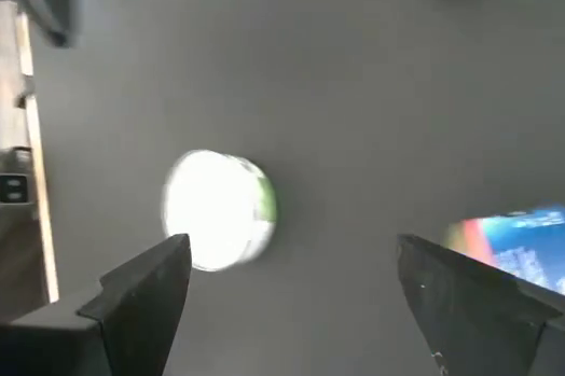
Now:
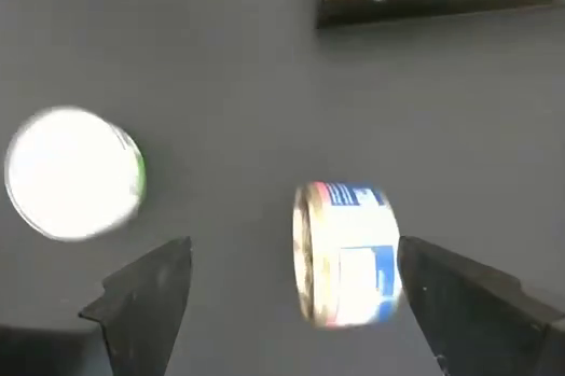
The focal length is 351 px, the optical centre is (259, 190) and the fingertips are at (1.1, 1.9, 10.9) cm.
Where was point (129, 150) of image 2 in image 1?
[251, 175]
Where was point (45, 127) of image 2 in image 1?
[185, 170]
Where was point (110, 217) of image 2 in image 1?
[243, 244]
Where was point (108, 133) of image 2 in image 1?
[230, 164]
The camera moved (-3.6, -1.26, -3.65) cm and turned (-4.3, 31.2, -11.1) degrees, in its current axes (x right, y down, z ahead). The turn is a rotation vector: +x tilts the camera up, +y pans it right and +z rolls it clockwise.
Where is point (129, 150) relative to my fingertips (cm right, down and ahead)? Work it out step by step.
Match in image 1: (251, 175)
Lens distortion: small
With the camera's turn undone = (251, 175) rotated by (4.3, -31.2, 11.1) degrees = (43, 120)
Shift in x = 43 - 129 = -86 px
Pixels from centre = 43 - 259 = -216 px
Depth = (focal length × move right - pixels from centre × move ahead) / shift = (351 × (-3.6) - (-216) × (-3.65)) / (-86) = (-1263.6 - 788.4) / (-86) = -2052 / (-86) = 23.9 cm
Right of the camera = (x - centre x) × depth / focal length = (129 - 259) × 23.9 / 351 = -8.9 cm
Down from the camera = (y - centre y) × depth / focal length = (150 - 190) × 23.9 / 351 = -2.7 cm
From the fingertips = (right, down, depth) - fingertips = (-8.9, -2.7, 23.9) - (1.1, 1.9, 10.9) = (-10.0, -4.6, 13.0) cm
Between the fingers? no
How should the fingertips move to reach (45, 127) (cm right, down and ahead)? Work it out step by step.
Match in image 1: (185, 170)
Lens distortion: small
With the camera's turn undone = (185, 170) rotated by (4.3, -31.2, 11.1) degrees = (-59, 90)
Shift in x = -59 - 45 = -104 px
Pixels from centre = -59 - 259 = -318 px
Depth = (focal length × move right - pixels from centre × move ahead) / shift = (351 × (-3.6) - (-318) × (-3.65)) / (-104) = (-1263.6 - 1160.7) / (-104) = -2424.3 / (-104) = 23.3 cm
Right of the camera = (x - centre x) × depth / focal length = (45 - 259) × 23.3 / 351 = -14.2 cm
Down from the camera = (y - centre y) × depth / focal length = (127 - 190) × 23.3 / 351 = -4.2 cm
From the fingertips = (right, down, depth) - fingertips = (-14.2, -4.2, 23.3) - (1.1, 1.9, 10.9) = (-15.3, -6.1, 12.4) cm
Between the fingers? no
